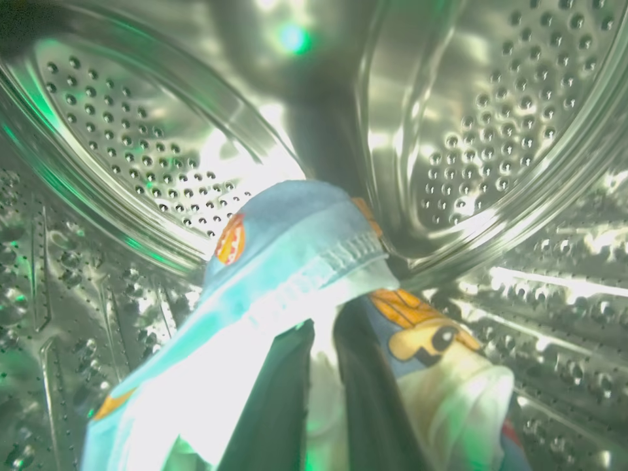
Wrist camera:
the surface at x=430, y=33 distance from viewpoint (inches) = 9
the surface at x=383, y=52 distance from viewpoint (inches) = 9
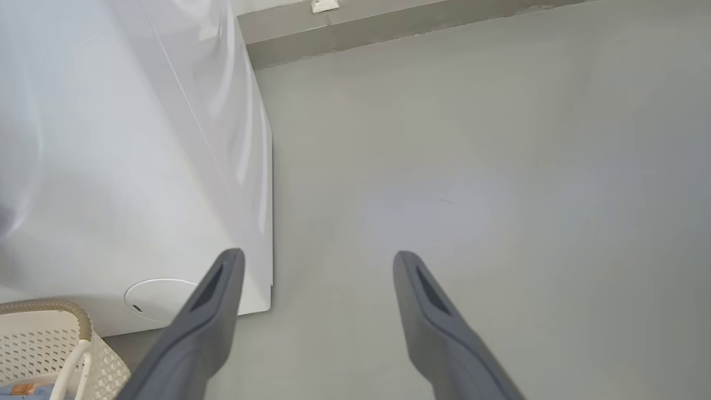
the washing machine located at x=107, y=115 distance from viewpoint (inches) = 9
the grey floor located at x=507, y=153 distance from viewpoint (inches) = 25
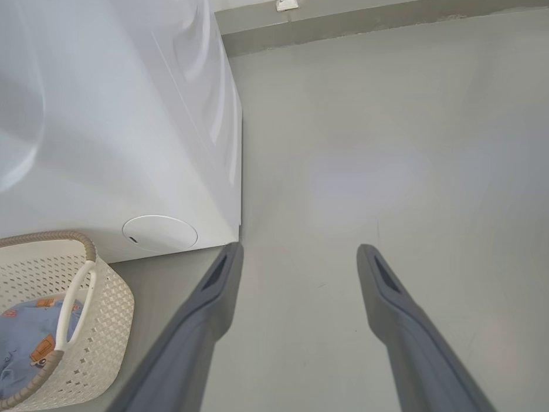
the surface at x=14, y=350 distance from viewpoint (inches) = 16
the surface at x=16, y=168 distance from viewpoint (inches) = 13
